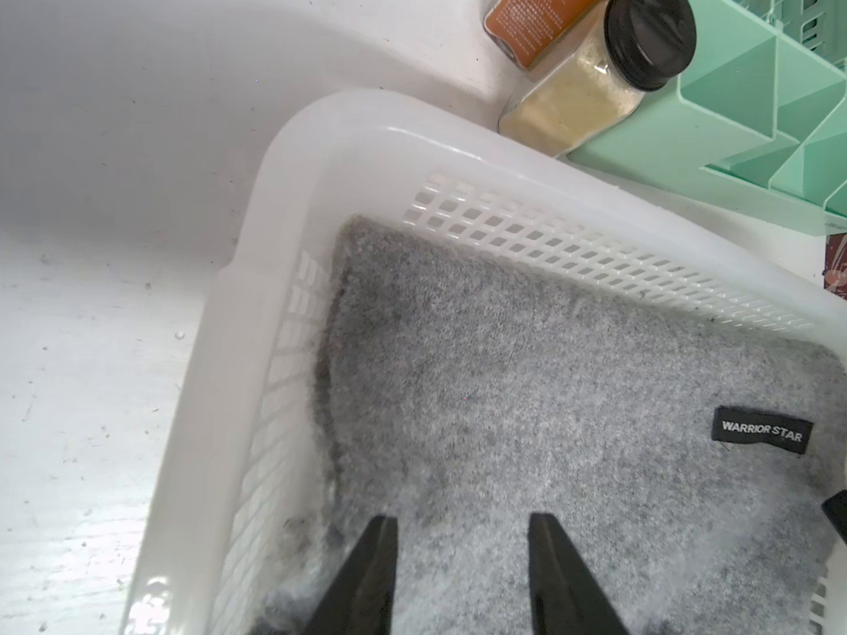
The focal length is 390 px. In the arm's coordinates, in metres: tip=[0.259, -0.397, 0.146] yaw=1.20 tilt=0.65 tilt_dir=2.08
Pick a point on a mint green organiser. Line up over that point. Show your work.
Mint green organiser: pixel (762, 134)
Where the gripper would land: (358, 410)
Offset right in the image: about 0.207 m
Offset up in the image: about 0.145 m
Image right, in the arm's axes = (cos(yaw), sin(yaw)) = (cos(1.20), sin(1.20)) = (0.362, 0.932)
Image up, in the arm's axes = (-sin(yaw), cos(yaw)) = (-0.932, 0.362)
Move = offset right * image right + offset up * image up = 0.207 * (0.362, 0.932) + 0.145 * (-0.932, 0.362) = (-0.060, 0.245) m
Goal = tip + move = (0.259, -0.397) + (-0.060, 0.245) = (0.199, -0.152) m
Length of the move = sqrt((-0.060)^2 + 0.245^2) = 0.252 m
Already lined up (within 0.02 m)? 0.252 >= 0.02, so no
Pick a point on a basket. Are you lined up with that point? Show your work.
Basket: pixel (372, 154)
Where the gripper would land: (358, 410)
Offset right in the image: about -0.014 m, after correcting for the viewing angle (in raw pixels, the point is right of the landing spot)
Offset up in the image: about 0.095 m
Image right, in the arm's axes = (cos(yaw), sin(yaw)) = (cos(1.20), sin(1.20)) = (0.362, 0.932)
Image up, in the arm's axes = (-sin(yaw), cos(yaw)) = (-0.932, 0.362)
Move = offset right * image right + offset up * image up = -0.014 * (0.362, 0.932) + 0.095 * (-0.932, 0.362) = (-0.094, 0.021) m
Goal = tip + move = (0.259, -0.397) + (-0.094, 0.021) = (0.165, -0.376) m
Length of the move = sqrt((-0.094)^2 + 0.021^2) = 0.096 m
Lined up (within 0.02 m)? 0.096 >= 0.02, so no
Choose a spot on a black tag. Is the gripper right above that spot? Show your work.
Black tag: pixel (739, 425)
Where the gripper would land: (358, 410)
Offset right in the image: about 0.184 m
Offset up in the image: about -0.008 m
Image right, in the arm's axes = (cos(yaw), sin(yaw)) = (cos(1.20), sin(1.20)) = (0.362, 0.932)
Image up, in the arm's axes = (-sin(yaw), cos(yaw)) = (-0.932, 0.362)
Move = offset right * image right + offset up * image up = 0.184 * (0.362, 0.932) + (-0.008) * (-0.932, 0.362) = (0.074, 0.169) m
Goal = tip + move = (0.259, -0.397) + (0.074, 0.169) = (0.333, -0.228) m
Length of the move = sqrt(0.074^2 + 0.169^2) = 0.184 m
Lined up (within 0.02 m)? 0.184 >= 0.02, so no
